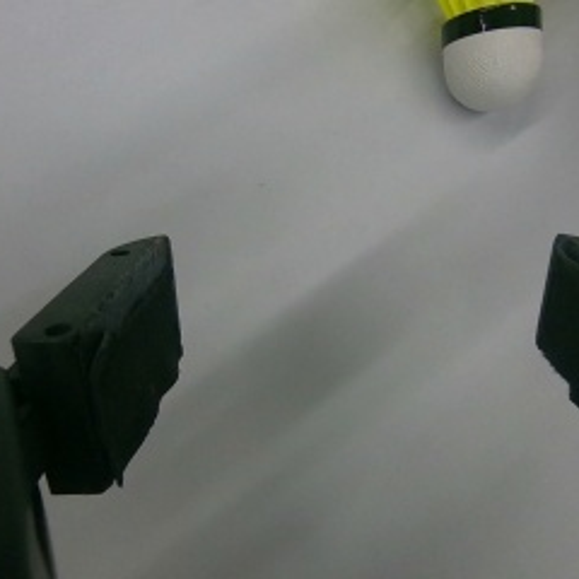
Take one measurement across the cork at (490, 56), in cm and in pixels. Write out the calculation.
True span ≈ 2.6 cm
Edges: (442, 56), (541, 56)
Apparent span = 541 - 442 = 99 px
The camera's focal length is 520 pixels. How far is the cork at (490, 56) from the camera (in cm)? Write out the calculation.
Depth = focal length × true span / apparent span = 520 × 2.6 / 99 = 13.7 cm
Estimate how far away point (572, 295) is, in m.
0.09
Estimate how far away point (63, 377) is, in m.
0.07
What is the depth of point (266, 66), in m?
0.15
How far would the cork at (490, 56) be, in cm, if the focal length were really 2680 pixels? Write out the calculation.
Depth = focal length × true span / apparent span = 2680 × 2.6 / 99 = 70.4 cm
